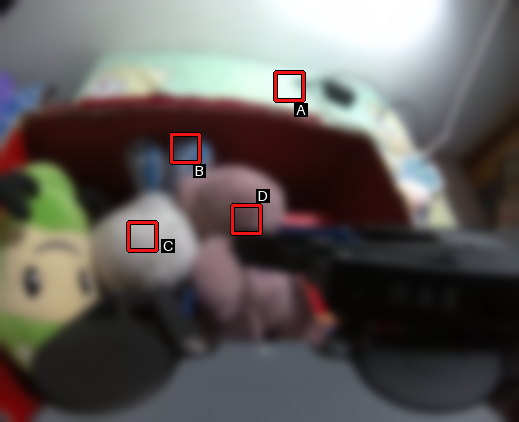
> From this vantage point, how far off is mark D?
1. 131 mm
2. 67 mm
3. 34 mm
1
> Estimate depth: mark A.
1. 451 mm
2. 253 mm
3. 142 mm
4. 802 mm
1
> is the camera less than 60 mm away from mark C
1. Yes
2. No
2
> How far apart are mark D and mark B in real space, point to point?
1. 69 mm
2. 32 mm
1
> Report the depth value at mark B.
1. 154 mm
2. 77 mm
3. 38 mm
1
